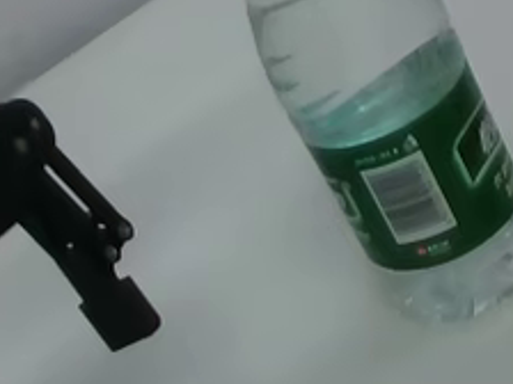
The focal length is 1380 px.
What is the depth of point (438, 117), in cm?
43.1
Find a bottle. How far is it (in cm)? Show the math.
Pixel: (358, 46)
Edge pixels: (282, 104), (448, 22)
Apparent size = sqrt((448 - 282)^2 + (104 - 22)^2) = 185 px
True size: about 5.7 cm
Distance from the camera = focal length * true size / apparent size = 1380 * 5.7 / 185 = 42.5 cm
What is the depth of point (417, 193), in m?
0.441
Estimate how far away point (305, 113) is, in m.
0.437
